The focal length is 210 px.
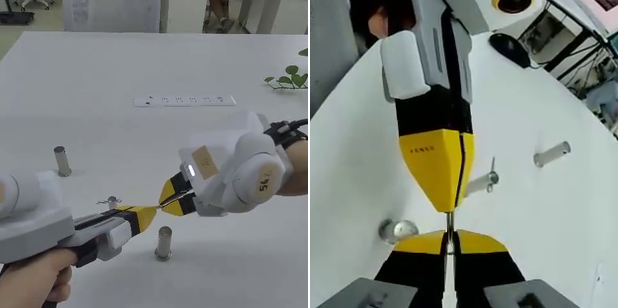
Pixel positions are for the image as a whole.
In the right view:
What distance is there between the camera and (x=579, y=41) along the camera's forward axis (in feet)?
2.09

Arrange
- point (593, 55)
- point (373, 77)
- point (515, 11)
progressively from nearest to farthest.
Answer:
point (515, 11) → point (373, 77) → point (593, 55)

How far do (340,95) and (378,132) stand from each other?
7.0 centimetres

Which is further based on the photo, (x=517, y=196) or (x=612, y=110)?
(x=612, y=110)

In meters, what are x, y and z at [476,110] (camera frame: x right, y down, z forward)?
(0.019, -0.067, 0.314)

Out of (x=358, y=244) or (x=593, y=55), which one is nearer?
(x=358, y=244)

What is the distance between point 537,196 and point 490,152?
0.353 ft

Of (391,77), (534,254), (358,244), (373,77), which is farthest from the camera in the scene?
(534,254)

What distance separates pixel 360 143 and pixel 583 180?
16.90 inches

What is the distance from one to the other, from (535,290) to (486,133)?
0.26 meters

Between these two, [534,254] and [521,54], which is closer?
[534,254]

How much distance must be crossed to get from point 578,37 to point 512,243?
777mm

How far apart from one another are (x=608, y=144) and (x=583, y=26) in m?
0.37

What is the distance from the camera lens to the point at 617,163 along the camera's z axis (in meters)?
0.57

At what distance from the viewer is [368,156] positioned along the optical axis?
211 mm

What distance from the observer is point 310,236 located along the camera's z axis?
15.1 cm

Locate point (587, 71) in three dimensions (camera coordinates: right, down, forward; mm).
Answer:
(1325, -828, 1794)

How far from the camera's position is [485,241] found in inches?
3.80

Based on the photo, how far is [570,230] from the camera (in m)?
0.33

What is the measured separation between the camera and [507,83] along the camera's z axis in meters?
0.39

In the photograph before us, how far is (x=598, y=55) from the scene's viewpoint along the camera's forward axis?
158.7cm

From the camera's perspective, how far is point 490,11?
0.378 ft

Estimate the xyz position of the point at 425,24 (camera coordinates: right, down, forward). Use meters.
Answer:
(-0.017, -0.061, 0.084)
